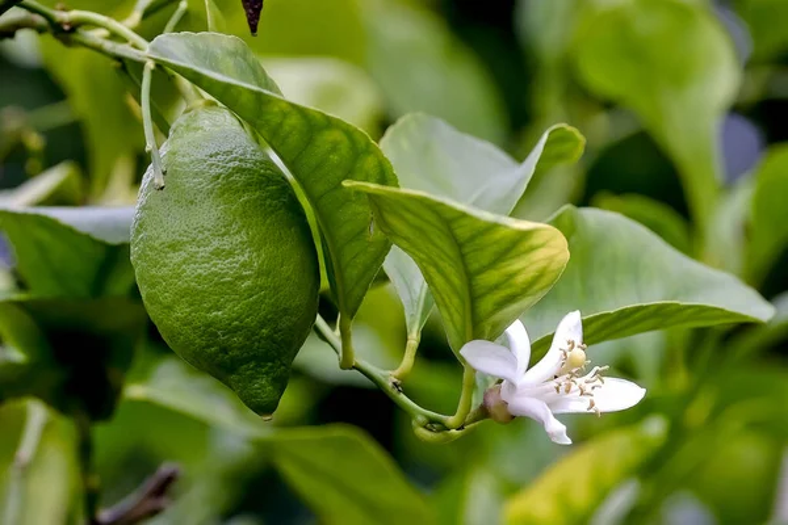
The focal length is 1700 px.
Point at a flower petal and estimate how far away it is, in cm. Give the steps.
Position in the image: (602, 398)
Endpoints: (550, 407), (645, 390)
Span in pixels = √((645 - 550)² + (407 - 390)²) = 97 px
Actual span ≈ 2.4 cm
Depth = focal length × actual span / span in pixels = 1700 × 2.4 / 97 = 42.1 cm
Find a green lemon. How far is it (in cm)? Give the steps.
Position in the image: (226, 257)
Endpoints: (192, 110), (263, 415)
Span in pixels = √((263 - 192)² + (415 - 110)²) = 313 px
Actual span ≈ 7.7 cm
Depth = focal length × actual span / span in pixels = 1700 × 7.7 / 313 = 41.8 cm
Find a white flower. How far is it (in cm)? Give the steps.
Position in the image: (550, 377)
Endpoints: (461, 349), (636, 403)
Span in pixels = √((636 - 461)² + (403 - 349)²) = 183 px
Actual span ≈ 4.6 cm
Depth = focal length × actual span / span in pixels = 1700 × 4.6 / 183 = 42.7 cm
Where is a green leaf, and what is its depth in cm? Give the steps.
Position in the image: (298, 151)
Endpoints: (188, 33), (382, 261)
Span in pixels = √((382 - 188)² + (261 - 33)²) = 299 px
Actual span ≈ 7.3 cm
Depth = focal length × actual span / span in pixels = 1700 × 7.3 / 299 = 41.5 cm
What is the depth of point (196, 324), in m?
0.413
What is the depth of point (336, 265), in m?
0.437
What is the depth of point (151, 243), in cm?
41.6
